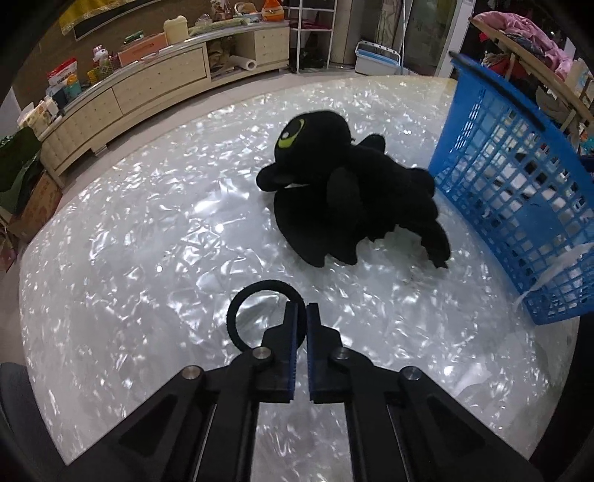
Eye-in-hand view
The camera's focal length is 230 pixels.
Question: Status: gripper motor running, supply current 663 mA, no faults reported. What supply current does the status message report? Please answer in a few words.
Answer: 663 mA

Question: How far is the spot at pixel (326, 68) from me, looking through this camera in inches? Round it.
Answer: 53 inches

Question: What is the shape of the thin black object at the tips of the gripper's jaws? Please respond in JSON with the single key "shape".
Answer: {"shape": "ring"}

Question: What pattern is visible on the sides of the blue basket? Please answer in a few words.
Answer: A grid of openings

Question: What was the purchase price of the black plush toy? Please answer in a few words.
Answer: Cannot be determined from the photo

